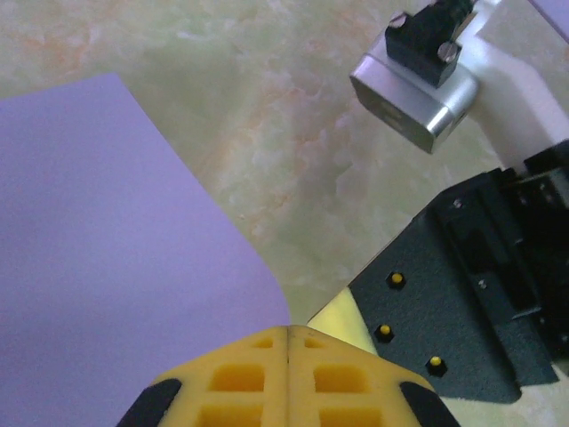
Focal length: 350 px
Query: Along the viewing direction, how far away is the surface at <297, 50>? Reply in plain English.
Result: 24.1 cm, roughly.
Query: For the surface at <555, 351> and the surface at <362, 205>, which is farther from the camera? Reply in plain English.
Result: The surface at <362, 205>, by depth.
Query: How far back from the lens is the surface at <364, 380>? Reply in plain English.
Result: Its depth is about 6.8 cm.
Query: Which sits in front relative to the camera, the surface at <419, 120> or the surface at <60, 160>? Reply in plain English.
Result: Should be the surface at <419, 120>.
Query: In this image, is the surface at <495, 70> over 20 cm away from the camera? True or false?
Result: false
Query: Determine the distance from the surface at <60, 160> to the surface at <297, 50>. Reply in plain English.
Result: Just about 16.5 cm.
